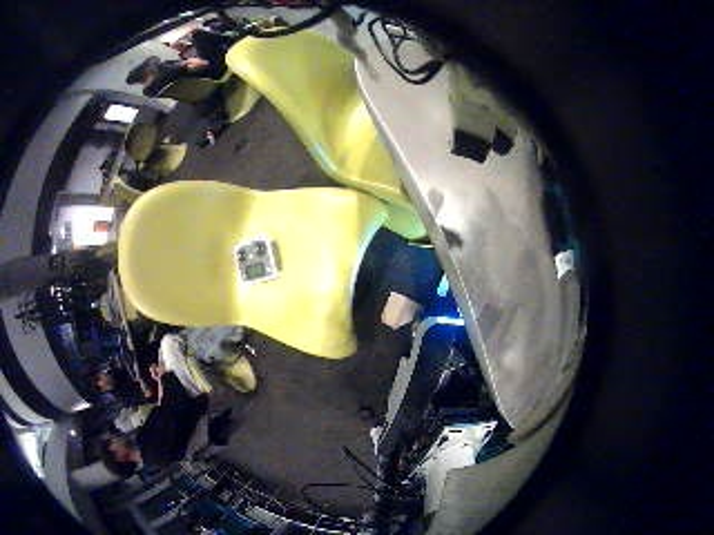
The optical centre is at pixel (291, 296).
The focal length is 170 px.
Q1. Any idea how far the point at [208, 302] is from the point at [351, 438]? Tell me briefly.
A1. Estimated: 1426 mm.

Q2. How much distance separates the camera from the point at [213, 255]? Tell me briefly.
A2. Roughly 537 mm.

Q3. Not the pixel distance, the real one: how far is the point at [152, 241] from the point at [324, 288]? Tell me briefly.
A3. The distance is about 512 mm.

Q4. How far into the scene is the point at [351, 438], counting from the camera? Tell me briefly.
A4. Approximately 1019 mm.

Q5. Who is nearer to the camera, the point at [208, 302] or the point at [170, 248]? Tell me briefly.
A5. The point at [170, 248] is the nearer one.

Q6. distance camera the point at [152, 241]
Tell me briefly.
A6. Estimated at 363 mm.

